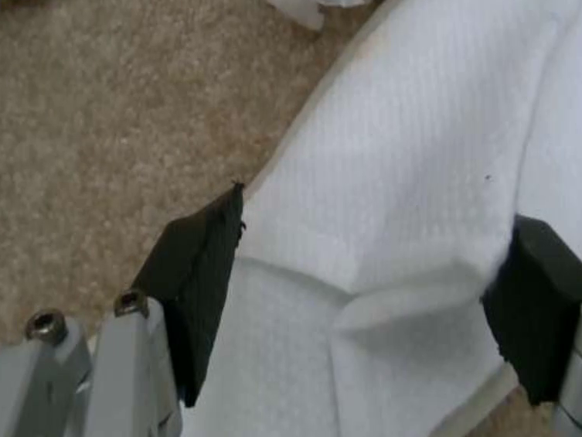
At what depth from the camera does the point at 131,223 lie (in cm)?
16.7

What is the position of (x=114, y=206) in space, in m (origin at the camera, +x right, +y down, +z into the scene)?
(-0.077, -0.004, 0.171)

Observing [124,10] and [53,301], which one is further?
[124,10]

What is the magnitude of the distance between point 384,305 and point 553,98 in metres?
0.084

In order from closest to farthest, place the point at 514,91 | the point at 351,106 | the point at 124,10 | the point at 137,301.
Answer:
the point at 137,301
the point at 514,91
the point at 351,106
the point at 124,10

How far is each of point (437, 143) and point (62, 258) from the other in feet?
0.519

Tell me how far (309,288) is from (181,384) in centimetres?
5.6

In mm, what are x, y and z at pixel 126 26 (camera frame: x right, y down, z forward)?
(-85, -75, 200)

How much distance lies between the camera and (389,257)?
121mm

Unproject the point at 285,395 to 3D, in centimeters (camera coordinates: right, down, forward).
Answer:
(-0.2, 4.5, 12.9)

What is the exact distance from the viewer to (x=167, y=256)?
95 mm

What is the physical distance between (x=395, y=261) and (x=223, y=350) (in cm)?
6.7

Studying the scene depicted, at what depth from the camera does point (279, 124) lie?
16.8 centimetres

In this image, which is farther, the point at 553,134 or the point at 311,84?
the point at 311,84

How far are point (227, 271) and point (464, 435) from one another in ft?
0.283

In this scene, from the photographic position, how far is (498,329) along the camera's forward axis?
102 millimetres

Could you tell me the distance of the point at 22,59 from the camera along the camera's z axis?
20.6 cm

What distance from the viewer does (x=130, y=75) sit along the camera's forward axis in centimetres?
19.0

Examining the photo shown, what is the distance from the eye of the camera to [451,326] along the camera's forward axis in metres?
0.119

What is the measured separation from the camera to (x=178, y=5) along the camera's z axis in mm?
198

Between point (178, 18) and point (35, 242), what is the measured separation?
10.3 cm

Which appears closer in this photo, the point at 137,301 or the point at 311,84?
the point at 137,301

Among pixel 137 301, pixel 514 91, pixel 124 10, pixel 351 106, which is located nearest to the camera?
pixel 137 301
